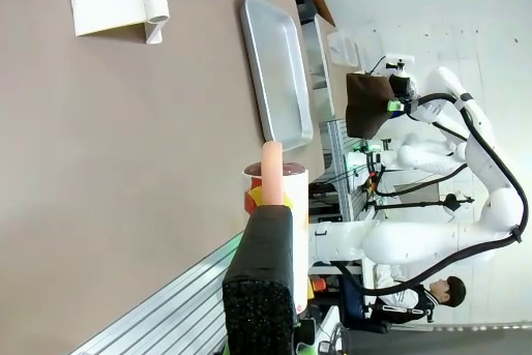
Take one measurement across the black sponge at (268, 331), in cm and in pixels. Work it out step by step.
Real span ≈ 1.8 cm
Edge pixels: (228, 333), (293, 330)
Apparent span = √((293 − 228)² + (333 − 330)²) = 65 px
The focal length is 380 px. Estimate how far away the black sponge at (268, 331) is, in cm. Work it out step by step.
Distance = focal length × real span ÷ apparent span = 380 × 1.8 ÷ 65 = 10.5 cm
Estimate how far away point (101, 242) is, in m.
0.415
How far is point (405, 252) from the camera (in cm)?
85.8
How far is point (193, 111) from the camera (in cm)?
57.3
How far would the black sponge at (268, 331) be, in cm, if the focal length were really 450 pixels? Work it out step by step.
Distance = focal length × real span ÷ apparent span = 450 × 1.8 ÷ 65 = 12.5 cm
